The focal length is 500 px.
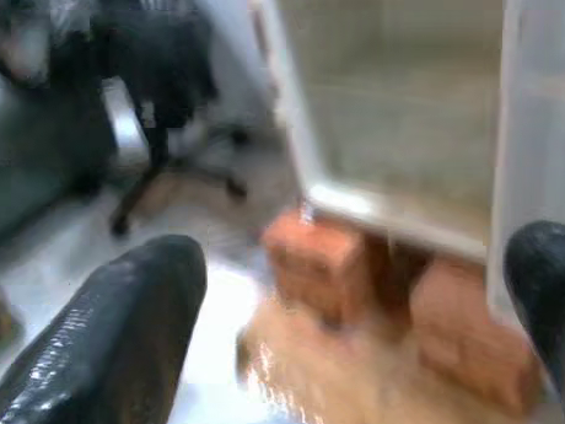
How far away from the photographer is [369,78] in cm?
97.2

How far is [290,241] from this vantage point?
1035 millimetres

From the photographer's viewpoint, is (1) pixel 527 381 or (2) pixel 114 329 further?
(1) pixel 527 381

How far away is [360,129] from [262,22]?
25.1 centimetres

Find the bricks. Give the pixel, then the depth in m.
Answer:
(338, 282), 0.949 m

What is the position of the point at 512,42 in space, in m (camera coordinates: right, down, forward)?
(0.208, -0.154, 0.442)

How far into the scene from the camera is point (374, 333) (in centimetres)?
104.1

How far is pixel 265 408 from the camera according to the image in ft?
3.218

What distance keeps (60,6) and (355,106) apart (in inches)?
32.39

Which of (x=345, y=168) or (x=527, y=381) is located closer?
(x=527, y=381)

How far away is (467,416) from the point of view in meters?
0.854

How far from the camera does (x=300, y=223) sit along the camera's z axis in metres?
1.057

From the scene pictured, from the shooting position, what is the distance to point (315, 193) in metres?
1.032

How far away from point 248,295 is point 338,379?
1.148 feet

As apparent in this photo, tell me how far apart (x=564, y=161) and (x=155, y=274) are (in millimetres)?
493

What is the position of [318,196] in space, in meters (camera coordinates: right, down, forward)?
(0.075, -0.032, 1.032)

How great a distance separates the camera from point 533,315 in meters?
0.085

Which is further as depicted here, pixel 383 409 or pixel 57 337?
pixel 383 409
